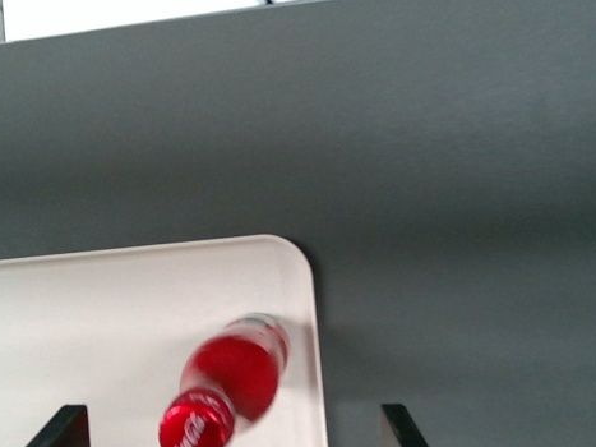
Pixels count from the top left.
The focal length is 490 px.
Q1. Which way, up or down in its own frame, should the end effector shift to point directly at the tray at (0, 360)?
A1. You'd move down.

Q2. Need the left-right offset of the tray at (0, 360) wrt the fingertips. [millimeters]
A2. Estimate: 196 mm left.

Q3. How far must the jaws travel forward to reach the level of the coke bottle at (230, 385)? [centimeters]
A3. Around 6.8 cm to go.

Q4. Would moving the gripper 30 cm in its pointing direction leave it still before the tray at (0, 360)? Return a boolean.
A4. false

